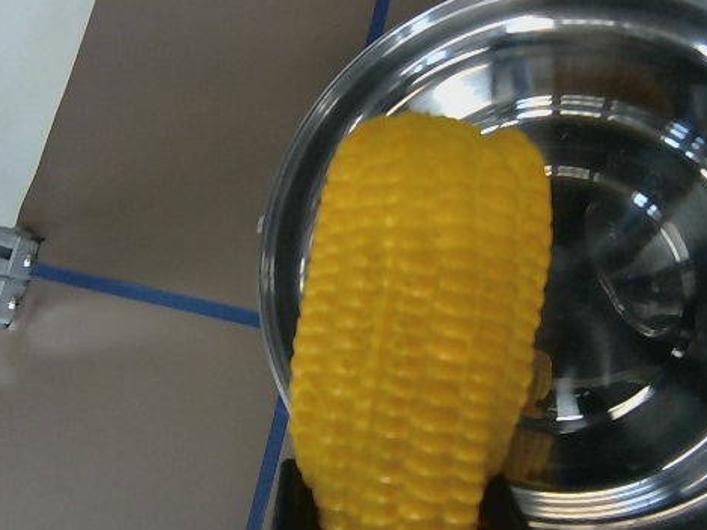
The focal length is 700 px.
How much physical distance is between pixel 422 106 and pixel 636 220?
122 millimetres

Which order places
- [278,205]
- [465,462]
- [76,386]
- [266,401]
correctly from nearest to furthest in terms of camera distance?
[465,462] < [278,205] < [266,401] < [76,386]

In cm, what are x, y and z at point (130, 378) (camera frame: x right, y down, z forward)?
(-14.7, 7.5, 45.8)

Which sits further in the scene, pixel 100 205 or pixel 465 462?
pixel 100 205

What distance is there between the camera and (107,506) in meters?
0.442

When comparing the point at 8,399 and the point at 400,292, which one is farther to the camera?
the point at 8,399

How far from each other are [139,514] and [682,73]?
1.277ft

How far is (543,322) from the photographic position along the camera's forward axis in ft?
1.199

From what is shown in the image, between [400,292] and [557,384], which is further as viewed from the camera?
[557,384]

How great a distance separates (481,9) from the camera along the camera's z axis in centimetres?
31.2

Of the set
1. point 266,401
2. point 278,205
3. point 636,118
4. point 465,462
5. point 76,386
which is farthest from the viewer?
point 76,386

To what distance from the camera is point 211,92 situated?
0.493 m

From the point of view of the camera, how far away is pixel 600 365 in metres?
0.351

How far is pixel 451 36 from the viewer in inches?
12.51

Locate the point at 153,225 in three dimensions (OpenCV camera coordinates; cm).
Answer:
(-13.9, -2.8, 48.1)

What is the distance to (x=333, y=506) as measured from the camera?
0.430ft

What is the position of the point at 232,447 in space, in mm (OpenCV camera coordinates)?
(-74, 112, 429)

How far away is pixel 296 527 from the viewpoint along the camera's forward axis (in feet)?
0.419

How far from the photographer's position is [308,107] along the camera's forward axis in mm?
469

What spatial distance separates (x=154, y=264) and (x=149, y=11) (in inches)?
7.96

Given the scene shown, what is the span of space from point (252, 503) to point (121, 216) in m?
0.218

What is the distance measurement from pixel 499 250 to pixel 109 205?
0.413 metres

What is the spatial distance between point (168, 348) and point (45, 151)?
192 millimetres
